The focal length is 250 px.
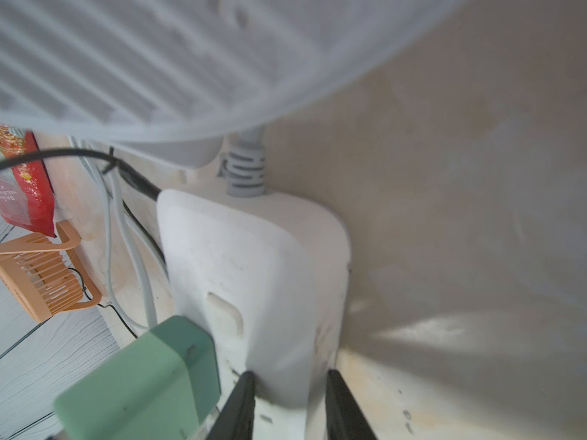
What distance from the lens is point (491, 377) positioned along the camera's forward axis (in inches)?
2.39

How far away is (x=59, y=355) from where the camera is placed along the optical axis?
0.577 meters

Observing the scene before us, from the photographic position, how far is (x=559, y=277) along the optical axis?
4.6cm

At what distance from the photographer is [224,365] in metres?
0.090

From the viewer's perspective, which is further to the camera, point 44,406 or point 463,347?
point 44,406

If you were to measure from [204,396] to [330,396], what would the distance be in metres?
0.049

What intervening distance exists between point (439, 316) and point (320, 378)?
1.51 inches

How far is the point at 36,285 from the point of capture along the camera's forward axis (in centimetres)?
37.4

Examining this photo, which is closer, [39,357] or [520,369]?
[520,369]

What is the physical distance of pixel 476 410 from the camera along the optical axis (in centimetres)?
6.6

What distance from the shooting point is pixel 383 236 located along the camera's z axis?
0.210 feet

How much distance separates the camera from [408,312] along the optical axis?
0.069 meters

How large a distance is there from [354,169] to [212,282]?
54 mm

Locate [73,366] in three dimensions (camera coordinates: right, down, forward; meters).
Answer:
(-0.546, 0.339, 0.597)

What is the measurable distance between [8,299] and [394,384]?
0.787m

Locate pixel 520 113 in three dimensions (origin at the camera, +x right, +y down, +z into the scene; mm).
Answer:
(38, -16, 42)

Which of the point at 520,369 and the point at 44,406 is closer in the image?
the point at 520,369
